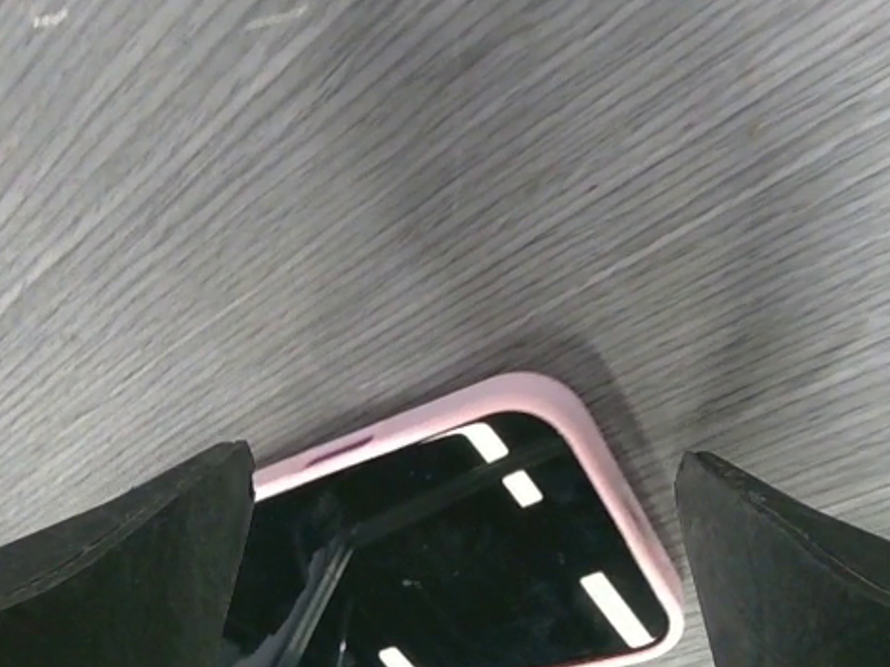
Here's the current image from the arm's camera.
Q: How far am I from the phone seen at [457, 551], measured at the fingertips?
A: 0.029 metres
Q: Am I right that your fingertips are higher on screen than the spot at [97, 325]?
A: no
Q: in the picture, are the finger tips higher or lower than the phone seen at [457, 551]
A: higher
